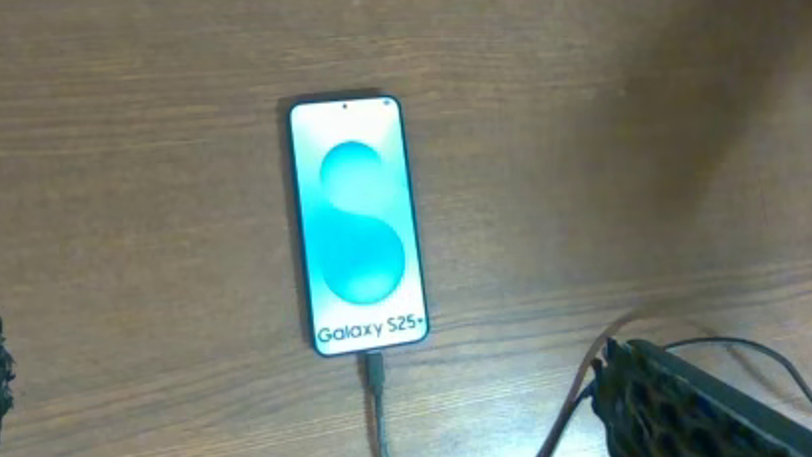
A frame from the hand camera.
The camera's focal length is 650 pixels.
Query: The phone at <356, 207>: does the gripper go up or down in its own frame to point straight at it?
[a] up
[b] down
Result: b
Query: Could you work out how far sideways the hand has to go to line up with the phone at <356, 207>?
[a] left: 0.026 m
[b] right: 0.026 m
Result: b
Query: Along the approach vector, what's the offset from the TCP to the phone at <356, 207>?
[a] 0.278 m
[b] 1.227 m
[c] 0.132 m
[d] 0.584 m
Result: a
